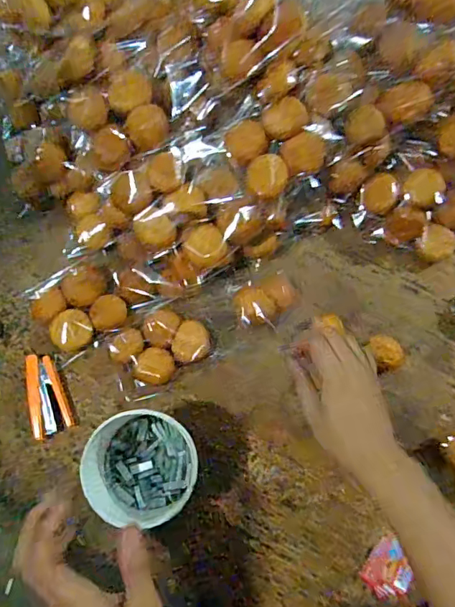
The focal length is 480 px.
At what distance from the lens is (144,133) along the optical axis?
0.58 m

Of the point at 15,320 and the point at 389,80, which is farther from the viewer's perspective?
the point at 15,320

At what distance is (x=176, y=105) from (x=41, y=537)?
0.46 m

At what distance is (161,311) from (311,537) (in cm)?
32.3

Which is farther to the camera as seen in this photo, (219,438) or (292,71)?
(219,438)

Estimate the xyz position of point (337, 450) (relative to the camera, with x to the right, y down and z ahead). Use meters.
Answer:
(0.139, 0.186, 0.611)

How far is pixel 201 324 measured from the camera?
0.61 meters

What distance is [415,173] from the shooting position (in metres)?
0.63

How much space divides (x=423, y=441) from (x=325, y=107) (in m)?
0.42

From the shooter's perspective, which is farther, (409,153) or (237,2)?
(409,153)

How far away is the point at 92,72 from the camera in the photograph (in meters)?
0.59

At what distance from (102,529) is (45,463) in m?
0.18

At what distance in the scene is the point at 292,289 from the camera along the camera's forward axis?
645 mm

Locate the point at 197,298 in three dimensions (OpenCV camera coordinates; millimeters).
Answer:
(-38, -6, 610)

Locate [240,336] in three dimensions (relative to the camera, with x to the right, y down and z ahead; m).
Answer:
(0.017, 0.043, 0.621)

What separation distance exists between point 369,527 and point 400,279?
317 millimetres

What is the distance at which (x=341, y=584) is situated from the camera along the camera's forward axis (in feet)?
1.84

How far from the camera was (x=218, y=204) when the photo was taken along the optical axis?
56.0cm

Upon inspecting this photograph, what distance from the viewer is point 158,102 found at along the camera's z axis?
0.59 meters

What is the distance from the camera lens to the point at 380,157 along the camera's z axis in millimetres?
614

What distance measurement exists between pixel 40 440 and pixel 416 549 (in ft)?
1.54
